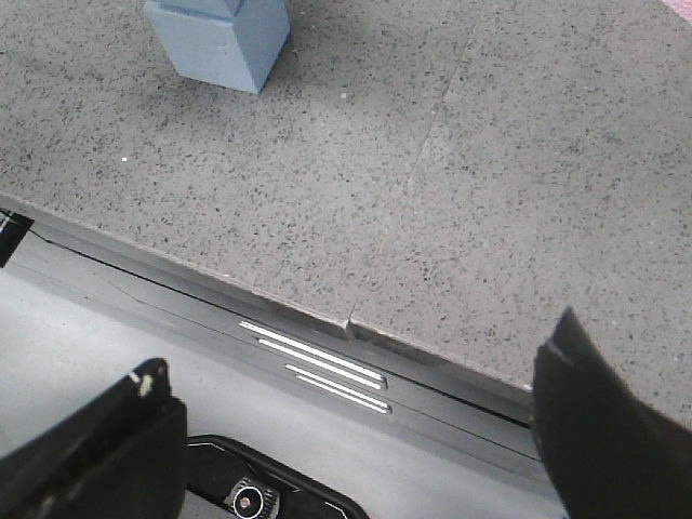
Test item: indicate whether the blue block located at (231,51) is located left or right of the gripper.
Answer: left
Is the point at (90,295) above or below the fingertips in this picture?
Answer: above
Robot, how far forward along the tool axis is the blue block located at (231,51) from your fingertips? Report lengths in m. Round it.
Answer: 0.24
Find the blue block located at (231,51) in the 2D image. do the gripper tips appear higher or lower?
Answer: lower
